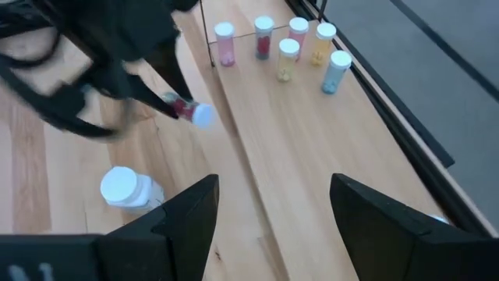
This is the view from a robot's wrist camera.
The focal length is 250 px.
Would a rightward sideways sweep of the gripper, in the camera's view, be the direction that could clip the white-capped bottle at <132, 192>? -> no
In a 180-degree rotated copy of this photo, is the gripper to the left of the pink bottle at <224, 28>? -> yes
Which direction, right or left as seen in the image, should the pink bottle at <224, 28> be nudged to get it closer to the white-capped bottle at <132, 192>? -> left
Which way, right or left, would I slide the gripper in a photo edit to move it away from the small teal bottle at <340, 59>? -> left
